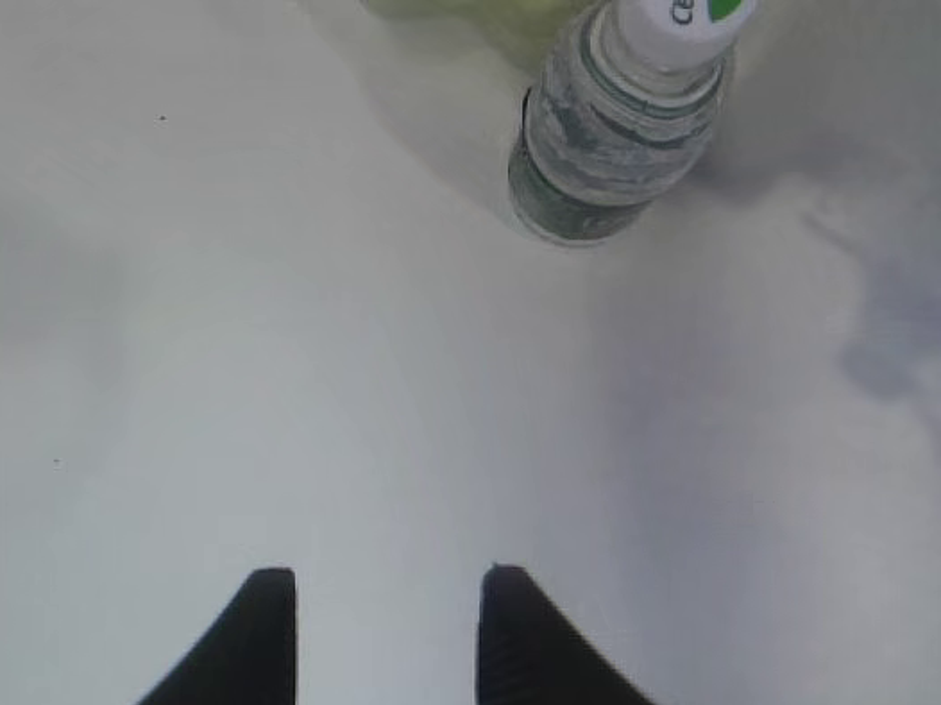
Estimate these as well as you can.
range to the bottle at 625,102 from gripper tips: 7.4 inches
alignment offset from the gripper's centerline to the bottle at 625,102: right 2.7 inches / up 2.5 inches
